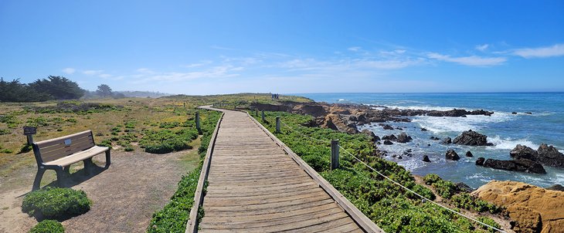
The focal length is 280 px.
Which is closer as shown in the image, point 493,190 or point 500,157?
point 493,190

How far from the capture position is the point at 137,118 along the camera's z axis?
25484mm

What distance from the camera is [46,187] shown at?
7.52 meters

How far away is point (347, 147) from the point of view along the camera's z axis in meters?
13.9

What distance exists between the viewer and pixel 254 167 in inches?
350

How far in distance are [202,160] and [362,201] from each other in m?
5.63

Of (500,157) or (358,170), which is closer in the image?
(358,170)

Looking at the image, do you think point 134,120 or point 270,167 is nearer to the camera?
point 270,167

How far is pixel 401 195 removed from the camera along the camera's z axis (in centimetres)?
793

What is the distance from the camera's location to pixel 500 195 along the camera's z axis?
902 centimetres

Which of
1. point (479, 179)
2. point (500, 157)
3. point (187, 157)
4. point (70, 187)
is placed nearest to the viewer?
point (70, 187)

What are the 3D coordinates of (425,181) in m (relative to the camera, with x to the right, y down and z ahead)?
(5.36, 2.44, 10.31)

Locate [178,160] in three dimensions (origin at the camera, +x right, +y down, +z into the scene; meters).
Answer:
(-4.27, 1.79, 11.33)

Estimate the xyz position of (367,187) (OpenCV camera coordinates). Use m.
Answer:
(2.41, 2.00, 7.79)

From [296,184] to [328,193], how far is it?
1.02 metres

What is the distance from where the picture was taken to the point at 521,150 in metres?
20.5

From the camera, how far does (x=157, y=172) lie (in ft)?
31.4

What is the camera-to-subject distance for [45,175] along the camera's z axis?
880 cm

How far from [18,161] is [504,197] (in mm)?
17141

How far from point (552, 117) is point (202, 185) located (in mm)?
63885

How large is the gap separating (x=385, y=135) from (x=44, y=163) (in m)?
29.7

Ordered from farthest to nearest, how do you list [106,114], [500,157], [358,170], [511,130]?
[511,130], [106,114], [500,157], [358,170]

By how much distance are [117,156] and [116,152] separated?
0.76 m
